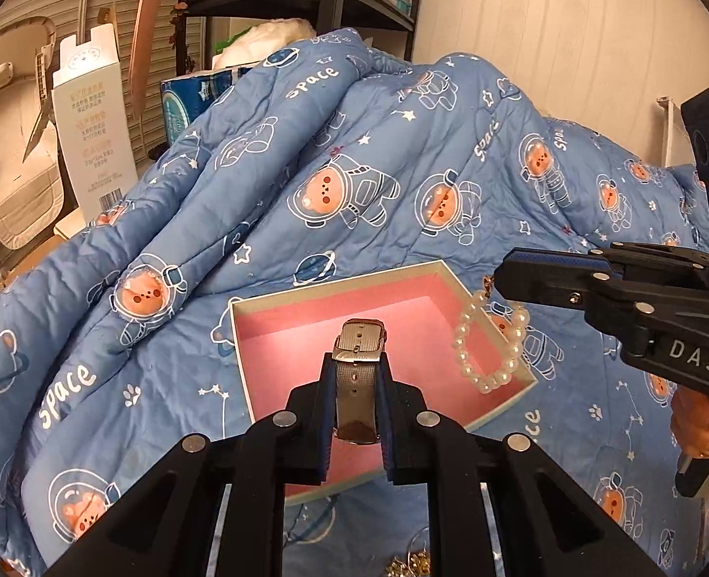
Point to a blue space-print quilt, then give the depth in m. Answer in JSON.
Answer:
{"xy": [257, 174], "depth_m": 0.256}

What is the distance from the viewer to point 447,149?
305 mm

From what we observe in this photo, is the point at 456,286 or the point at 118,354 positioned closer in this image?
the point at 118,354

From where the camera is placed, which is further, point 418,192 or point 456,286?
point 418,192

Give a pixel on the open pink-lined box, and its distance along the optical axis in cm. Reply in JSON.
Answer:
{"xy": [419, 326], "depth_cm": 28.0}

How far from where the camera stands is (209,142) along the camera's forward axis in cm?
30.2

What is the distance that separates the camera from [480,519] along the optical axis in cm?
4.3

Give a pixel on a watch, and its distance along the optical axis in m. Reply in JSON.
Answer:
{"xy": [358, 383], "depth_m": 0.113}

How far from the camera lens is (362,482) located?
15.7 cm

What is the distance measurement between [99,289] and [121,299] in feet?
0.079

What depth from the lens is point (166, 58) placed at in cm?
79.0

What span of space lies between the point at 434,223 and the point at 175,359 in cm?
30.5

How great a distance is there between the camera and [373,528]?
149mm

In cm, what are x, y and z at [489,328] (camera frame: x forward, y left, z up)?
(23.1, -11.3, -3.4)

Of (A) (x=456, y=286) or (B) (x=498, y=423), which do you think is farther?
(A) (x=456, y=286)

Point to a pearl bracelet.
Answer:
(493, 347)

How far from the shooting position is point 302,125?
27.6cm

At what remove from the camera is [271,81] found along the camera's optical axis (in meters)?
0.308

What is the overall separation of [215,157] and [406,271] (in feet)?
0.784

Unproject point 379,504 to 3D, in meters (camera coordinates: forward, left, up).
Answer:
(0.162, -0.017, -0.145)

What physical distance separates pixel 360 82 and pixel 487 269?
0.294 metres
